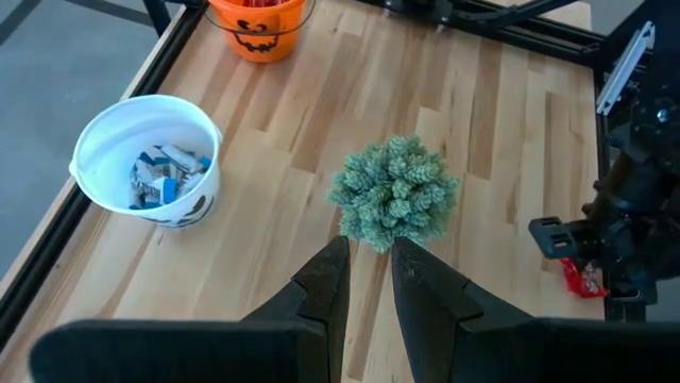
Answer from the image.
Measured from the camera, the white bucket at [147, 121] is 42.2 centimeters away.
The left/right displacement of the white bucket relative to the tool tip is 25.2 centimeters left.
